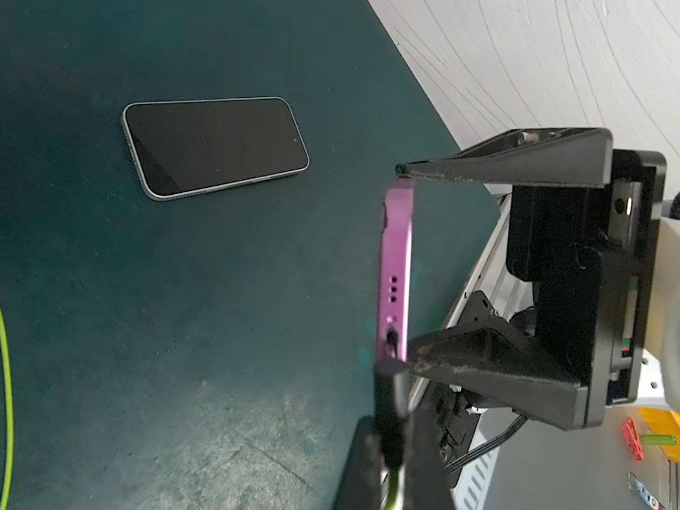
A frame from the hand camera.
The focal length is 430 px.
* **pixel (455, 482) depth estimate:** 43.1 cm
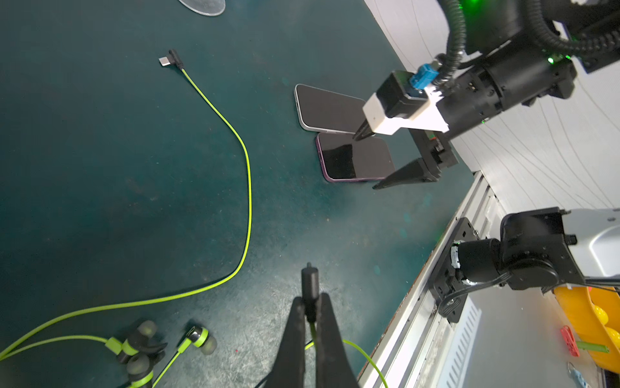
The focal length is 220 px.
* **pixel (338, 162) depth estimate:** 31.8 cm
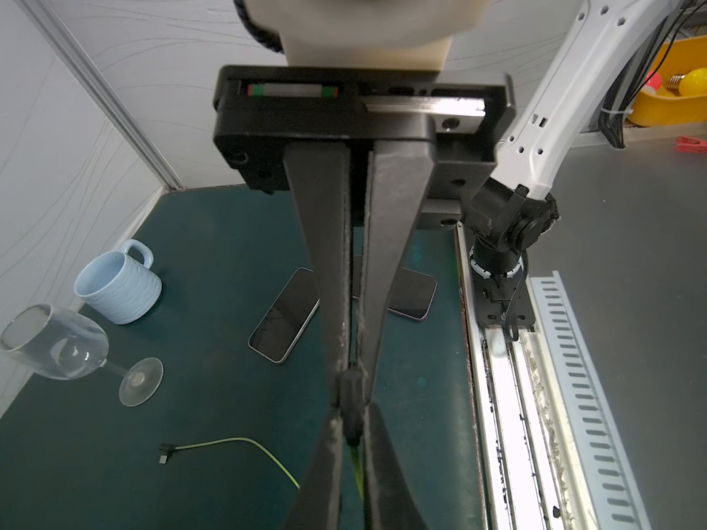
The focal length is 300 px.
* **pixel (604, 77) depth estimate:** 28.4 cm
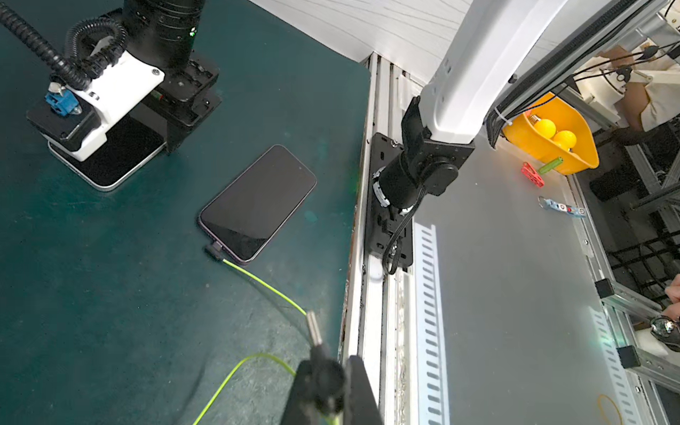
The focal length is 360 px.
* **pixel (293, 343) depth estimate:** 36.0 cm
